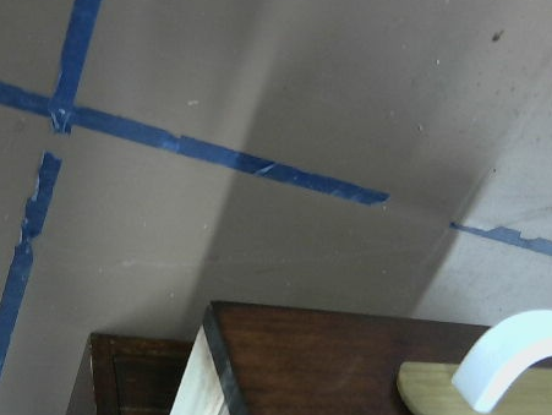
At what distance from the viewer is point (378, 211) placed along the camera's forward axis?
1.105 ft

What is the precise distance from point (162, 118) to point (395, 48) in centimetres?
12.0

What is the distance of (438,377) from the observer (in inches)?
8.10

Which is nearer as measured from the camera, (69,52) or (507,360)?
(507,360)

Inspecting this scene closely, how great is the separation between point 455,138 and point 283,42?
12.0cm

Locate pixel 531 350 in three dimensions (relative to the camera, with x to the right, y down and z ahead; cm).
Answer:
(8.2, 4.6, 18.7)

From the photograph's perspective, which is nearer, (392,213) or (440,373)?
(440,373)

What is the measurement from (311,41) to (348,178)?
8.0 centimetres

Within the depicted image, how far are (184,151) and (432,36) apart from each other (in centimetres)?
13.6

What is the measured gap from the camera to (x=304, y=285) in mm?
346

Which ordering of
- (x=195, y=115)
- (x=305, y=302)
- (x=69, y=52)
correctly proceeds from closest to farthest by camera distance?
(x=69, y=52) → (x=195, y=115) → (x=305, y=302)

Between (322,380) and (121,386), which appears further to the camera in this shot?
(121,386)

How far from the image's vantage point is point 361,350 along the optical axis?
8.29 inches

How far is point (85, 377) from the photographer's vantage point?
30.0cm

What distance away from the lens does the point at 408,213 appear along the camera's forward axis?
1.132 ft

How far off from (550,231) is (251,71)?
24.3 centimetres

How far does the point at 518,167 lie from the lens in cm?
35.5

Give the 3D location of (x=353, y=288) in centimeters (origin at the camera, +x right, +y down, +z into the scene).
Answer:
(4.9, 5.1, 36.1)

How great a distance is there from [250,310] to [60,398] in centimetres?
19.0

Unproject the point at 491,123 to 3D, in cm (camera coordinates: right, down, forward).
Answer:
(12.1, -4.7, 33.2)

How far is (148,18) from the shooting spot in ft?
0.805

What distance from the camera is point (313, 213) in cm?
32.3

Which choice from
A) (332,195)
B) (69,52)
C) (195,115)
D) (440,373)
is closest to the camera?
(440,373)
